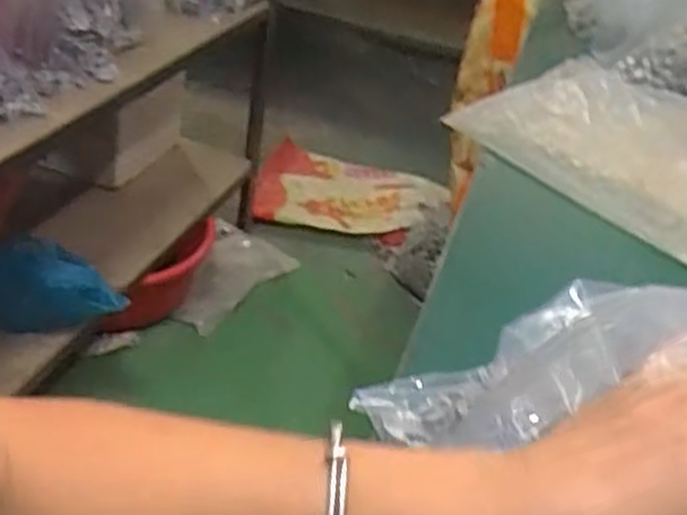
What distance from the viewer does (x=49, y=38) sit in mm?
1109

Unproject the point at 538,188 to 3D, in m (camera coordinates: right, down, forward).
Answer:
(0.190, -0.069, 0.839)

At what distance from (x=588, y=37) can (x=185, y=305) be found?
87.3 centimetres

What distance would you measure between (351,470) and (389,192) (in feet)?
5.685

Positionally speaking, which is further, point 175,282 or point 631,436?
point 175,282

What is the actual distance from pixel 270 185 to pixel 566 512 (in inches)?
71.97

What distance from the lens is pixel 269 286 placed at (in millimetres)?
1837

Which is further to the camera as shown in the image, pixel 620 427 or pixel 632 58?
pixel 632 58

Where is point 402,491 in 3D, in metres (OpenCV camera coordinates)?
(0.020, 0.082, 0.298)

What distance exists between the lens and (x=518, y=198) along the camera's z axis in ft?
2.796

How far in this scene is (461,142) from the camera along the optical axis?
1693mm

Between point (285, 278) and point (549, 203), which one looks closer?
point (549, 203)

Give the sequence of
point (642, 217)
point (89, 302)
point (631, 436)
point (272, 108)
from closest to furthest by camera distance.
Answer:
1. point (631, 436)
2. point (642, 217)
3. point (89, 302)
4. point (272, 108)

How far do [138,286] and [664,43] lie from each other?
942 mm

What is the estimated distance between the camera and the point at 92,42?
110.8 cm

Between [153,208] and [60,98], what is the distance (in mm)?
511

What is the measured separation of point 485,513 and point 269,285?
1.565 meters

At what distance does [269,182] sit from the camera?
81.33 inches

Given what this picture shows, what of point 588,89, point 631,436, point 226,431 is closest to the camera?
point 631,436

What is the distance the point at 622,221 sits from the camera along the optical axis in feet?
2.687

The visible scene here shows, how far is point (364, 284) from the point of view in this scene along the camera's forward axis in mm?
1822

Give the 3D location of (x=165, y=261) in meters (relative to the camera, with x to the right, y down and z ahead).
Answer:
(-0.335, 0.007, 1.529)

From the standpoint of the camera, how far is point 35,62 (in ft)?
3.634
